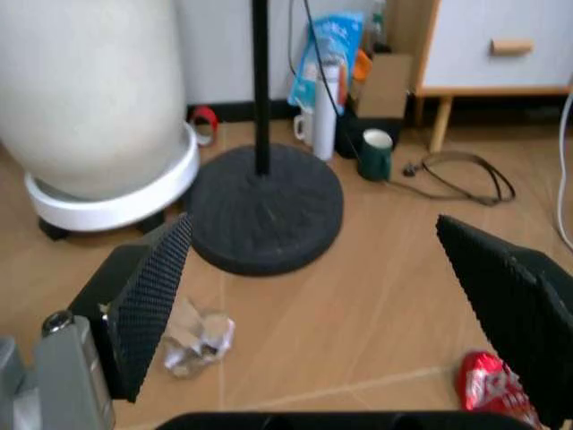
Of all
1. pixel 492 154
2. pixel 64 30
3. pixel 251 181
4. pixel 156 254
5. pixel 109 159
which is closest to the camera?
pixel 156 254

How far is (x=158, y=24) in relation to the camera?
22.28 inches

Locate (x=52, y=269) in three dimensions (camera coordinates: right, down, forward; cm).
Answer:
(-51.0, 8.3, 64.0)

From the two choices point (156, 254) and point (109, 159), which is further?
point (109, 159)

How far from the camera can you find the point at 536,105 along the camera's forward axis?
4.068 feet

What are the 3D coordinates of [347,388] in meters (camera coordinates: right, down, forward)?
(0.109, 0.212, 0.485)

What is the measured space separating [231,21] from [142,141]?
557 millimetres

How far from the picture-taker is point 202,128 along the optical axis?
1.078 meters

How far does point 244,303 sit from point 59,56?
1.479 feet

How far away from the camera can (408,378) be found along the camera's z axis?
0.497 m

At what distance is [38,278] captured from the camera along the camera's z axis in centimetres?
62.5

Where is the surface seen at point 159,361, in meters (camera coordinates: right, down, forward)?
(-0.216, 0.188, 0.511)

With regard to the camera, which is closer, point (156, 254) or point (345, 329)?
point (156, 254)

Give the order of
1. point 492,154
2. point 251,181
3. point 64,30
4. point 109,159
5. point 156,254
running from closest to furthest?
point 156,254, point 64,30, point 109,159, point 251,181, point 492,154

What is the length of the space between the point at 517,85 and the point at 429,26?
0.345 meters

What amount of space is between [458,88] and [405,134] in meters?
0.224

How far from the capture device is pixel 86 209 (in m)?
0.609

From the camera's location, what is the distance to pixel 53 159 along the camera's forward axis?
546 mm

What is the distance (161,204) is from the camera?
669mm

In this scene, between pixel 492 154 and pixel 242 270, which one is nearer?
pixel 242 270

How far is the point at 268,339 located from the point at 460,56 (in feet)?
2.594

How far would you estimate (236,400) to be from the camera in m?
0.469

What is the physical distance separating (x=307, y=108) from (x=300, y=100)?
39 mm
